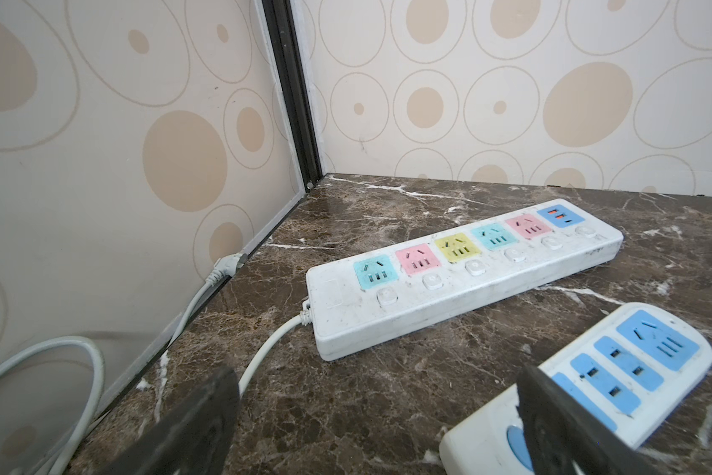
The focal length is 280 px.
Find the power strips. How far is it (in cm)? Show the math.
Position in the image: (459, 271)
Endpoints: (449, 229), (475, 308)
Apparent span = √((475 - 449)² + (308 - 229)²) = 83 px
Actual span ≈ 8.0 cm
Depth = focal length × actual span / apparent span = 280 × 8.0 / 83 = 27.0 cm
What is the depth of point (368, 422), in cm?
18.8
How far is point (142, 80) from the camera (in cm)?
26.9
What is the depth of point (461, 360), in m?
0.218
